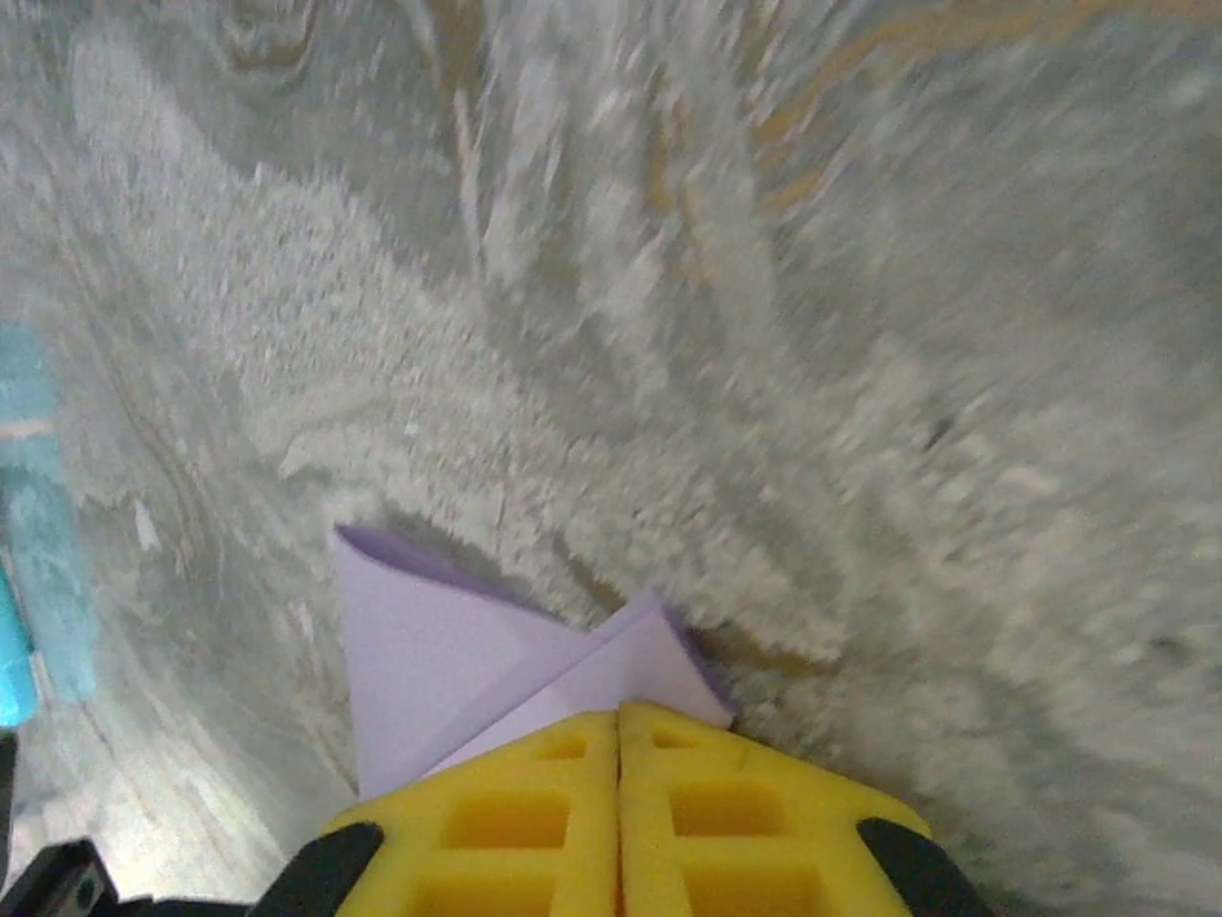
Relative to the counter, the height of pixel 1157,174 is 0 cm.
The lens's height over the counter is 6 cm.
